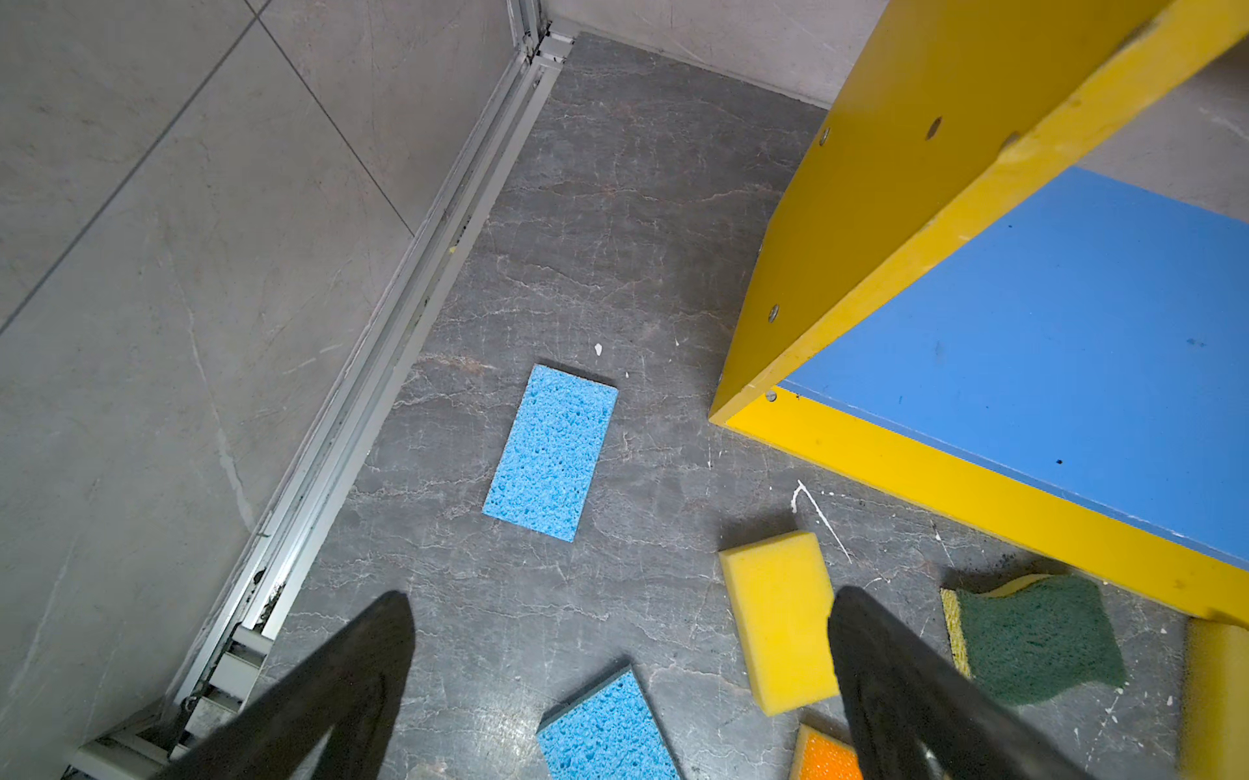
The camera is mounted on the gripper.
Is the gripper opening of 3.6 centimeters too narrow to fit around the blue sponge seen at (540, 485)? Write 1 for yes and 0 for no. 1
Horizontally in the photo, is the path from the blue sponge seen at (540, 485) to the yellow sponge seen at (778, 583) to the right or to the left? Right.
